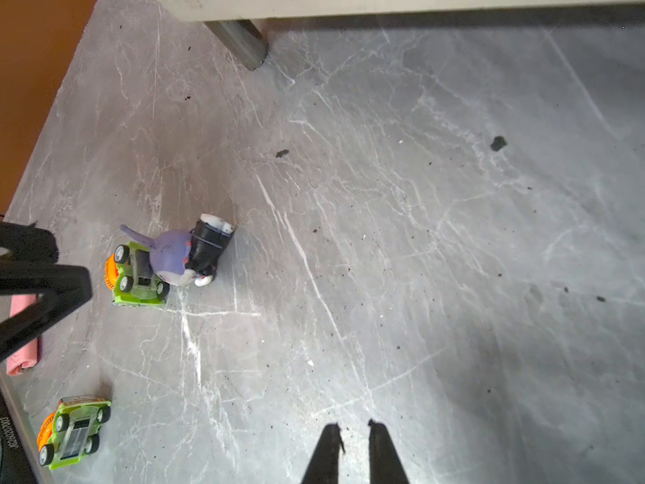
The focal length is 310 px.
Projected onto the approach axis, the distance from the fingertips to the green car at 67,440 comes to 3.2 inches.
Looking through the wrist camera, the vertical separation between the gripper's forward line and the green car at 67,440 is 4.6 inches down.
To line up with the green car at 67,440, the gripper must shift left.
